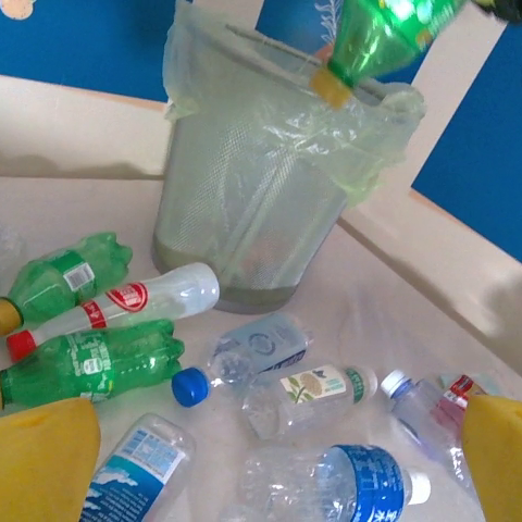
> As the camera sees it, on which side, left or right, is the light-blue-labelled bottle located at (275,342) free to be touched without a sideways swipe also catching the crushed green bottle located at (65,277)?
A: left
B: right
B: right
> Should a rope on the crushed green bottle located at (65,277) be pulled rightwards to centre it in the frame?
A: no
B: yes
B: yes
